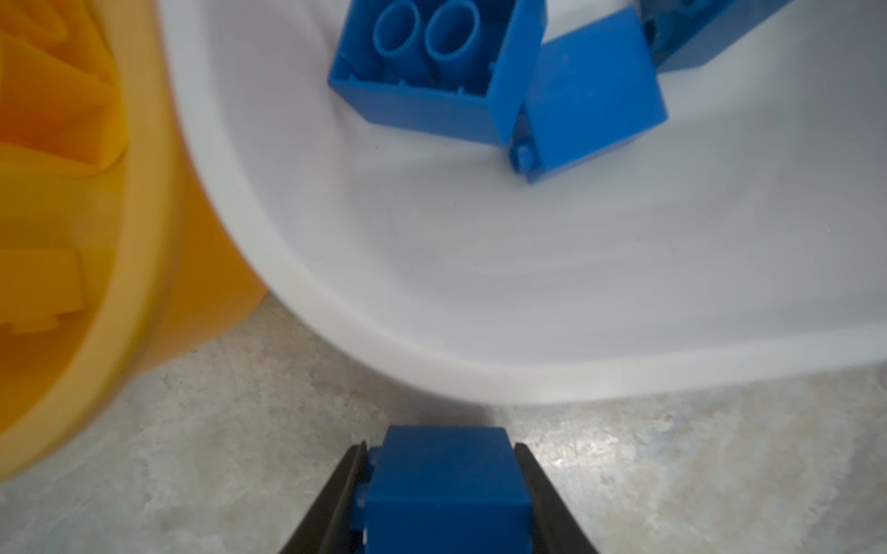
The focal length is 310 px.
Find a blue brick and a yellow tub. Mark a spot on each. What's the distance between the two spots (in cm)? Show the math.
Blue brick: pixel (448, 495), depth ~ 7.3 cm
Yellow tub: pixel (152, 295), depth ~ 4.4 cm
Offset in the image plane ~ 6.2 cm
Depth offset = 7.3 - 4.4 = 2.9 cm
Straight-line distance = sqrt(offset in the image plane**2 + depth offset**2) = sqrt(6.2**2 + 2.9**2) = 6.8 cm
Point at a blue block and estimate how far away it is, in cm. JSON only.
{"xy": [592, 102], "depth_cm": 8.7}
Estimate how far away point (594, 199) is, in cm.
10.5
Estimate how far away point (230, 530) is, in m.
0.12
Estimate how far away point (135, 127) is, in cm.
4.1
